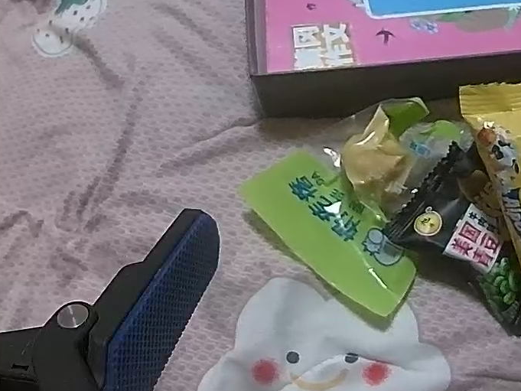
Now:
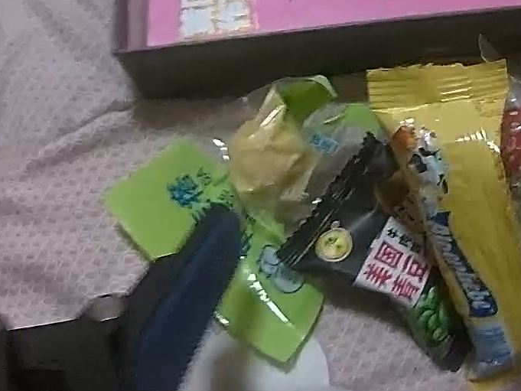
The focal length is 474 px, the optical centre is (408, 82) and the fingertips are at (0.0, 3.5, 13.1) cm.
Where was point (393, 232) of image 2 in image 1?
[473, 215]
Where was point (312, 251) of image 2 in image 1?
[411, 228]
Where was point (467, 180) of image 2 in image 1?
out of view
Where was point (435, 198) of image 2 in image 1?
[509, 178]
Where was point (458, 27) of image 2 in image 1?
[519, 63]
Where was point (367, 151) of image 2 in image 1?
[452, 155]
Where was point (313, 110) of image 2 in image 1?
[407, 127]
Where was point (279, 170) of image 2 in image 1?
[386, 167]
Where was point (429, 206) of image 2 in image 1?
[504, 185]
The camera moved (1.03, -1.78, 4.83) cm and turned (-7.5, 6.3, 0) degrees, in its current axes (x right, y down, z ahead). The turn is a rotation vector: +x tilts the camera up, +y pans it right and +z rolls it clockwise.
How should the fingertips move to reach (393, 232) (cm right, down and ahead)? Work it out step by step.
Same point in image 1: (473, 215)
Lens distortion: small
Corrected for the turn = (473, 215) rotated by (7.5, -6.3, 0) degrees = (419, 149)
Disparity in y = 149 - 232 = -83 px
Pixels from centre = 149 - 82 = 67 px
Depth = (focal length * move down - pixels from centre * move ahead) / disparity = (474 * (-1.78) - 67 * 4.83) / (-83) = (-843.72 - 323.61) / (-83) = -1167.33 / (-83) = 14.1 cm
Right of the camera ≈ -0.5 cm
Down from the camera ≈ 4.7 cm
From the fingertips = (right, down, depth) - fingertips = (-0.5, 4.7, 14.1) - (0.0, 3.5, 13.1) = (-0.5, 1.2, 1.0) cm
Would closing now pinch that exact spot? maybe
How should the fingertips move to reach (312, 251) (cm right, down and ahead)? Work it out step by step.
Same point in image 1: (411, 228)
Lens distortion: noticeable, but triangulation still works here
Corrected for the turn = (411, 228) rotated by (7.5, -6.3, 0) degrees = (359, 163)
Disparity in y = 163 - 251 = -88 px
Pixels from centre = 163 - 82 = 81 px
Depth = (focal length * move down - pixels from centre * move ahead) / disparity = (474 * (-1.78) - 81 * 4.83) / (-88) = (-843.72 - 391.23) / (-88) = -1234.95 / (-88) = 14.0 cm
Right of the camera ≈ -3.0 cm
Down from the camera ≈ 5.3 cm
From the fingertips = (right, down, depth) - fingertips = (-3.0, 5.3, 14.0) - (0.0, 3.5, 13.1) = (-3.0, 1.8, 0.9) cm
Would closing now pinch that exact spot? no
